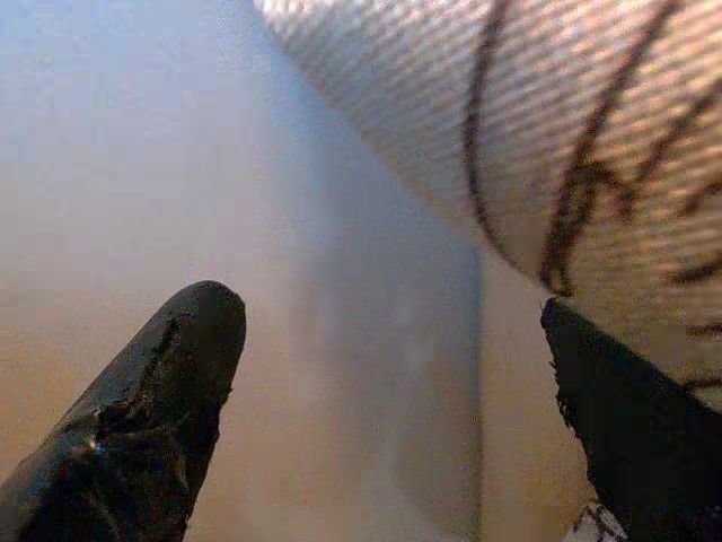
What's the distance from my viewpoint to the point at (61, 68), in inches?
8.1 in.

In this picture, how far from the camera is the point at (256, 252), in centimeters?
28.1 cm.

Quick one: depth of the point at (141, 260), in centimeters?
27.0 cm.

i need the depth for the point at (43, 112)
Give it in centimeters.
21.4 cm.

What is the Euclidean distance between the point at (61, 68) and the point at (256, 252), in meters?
0.131 m.

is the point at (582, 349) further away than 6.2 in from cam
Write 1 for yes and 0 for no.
0

